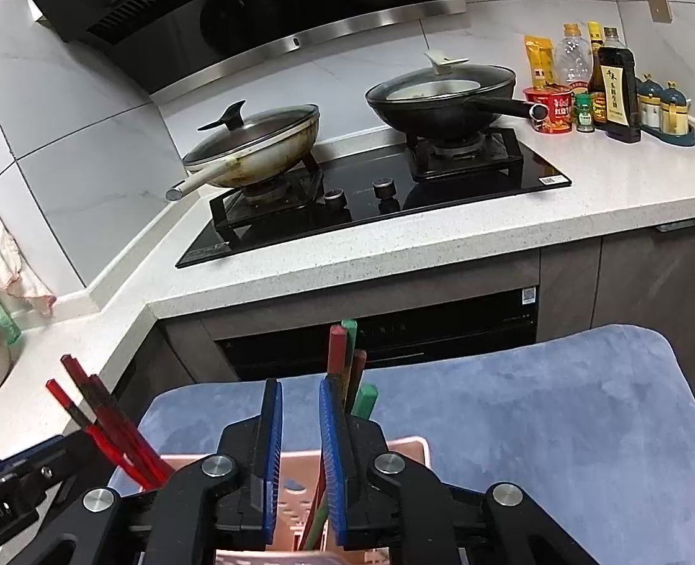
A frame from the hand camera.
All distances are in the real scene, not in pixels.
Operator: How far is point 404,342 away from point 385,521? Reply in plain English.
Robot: I get 23.9 inches.
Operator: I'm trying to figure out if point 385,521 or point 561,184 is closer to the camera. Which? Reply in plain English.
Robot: The nearer one is point 385,521.
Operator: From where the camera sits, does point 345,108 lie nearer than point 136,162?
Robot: No
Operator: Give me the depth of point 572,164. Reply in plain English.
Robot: Roughly 25.4 inches.
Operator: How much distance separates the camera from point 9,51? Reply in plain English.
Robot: It's about 17.0 inches away.
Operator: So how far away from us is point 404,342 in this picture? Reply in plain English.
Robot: Looks like 26.1 inches.
